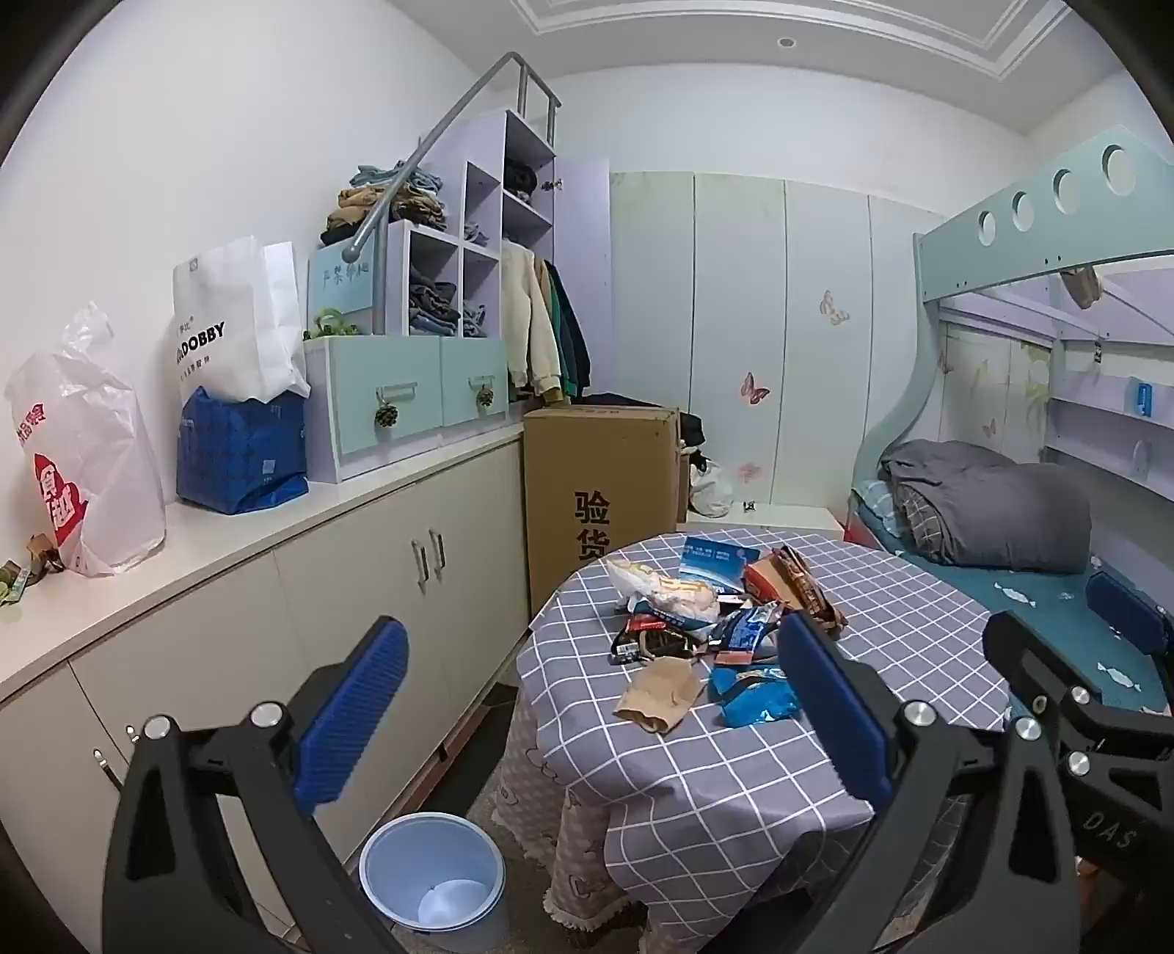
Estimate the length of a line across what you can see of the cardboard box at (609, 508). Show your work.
Real size ≈ 46.1 cm
Opposite edges: (526, 511), (677, 506)
Apparent size = √((677 - 526)² + (511 - 506)²) = 151 px
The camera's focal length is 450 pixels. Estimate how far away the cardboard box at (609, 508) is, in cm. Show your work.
Depth = focal length × real size / apparent size = 450 × 46.1 / 151 = 137.4 cm
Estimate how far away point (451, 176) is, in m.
1.054
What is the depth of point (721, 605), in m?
0.502
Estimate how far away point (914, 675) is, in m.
0.340
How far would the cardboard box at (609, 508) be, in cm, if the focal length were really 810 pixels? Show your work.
Depth = focal length × real size / apparent size = 810 × 46.1 / 151 = 247.3 cm
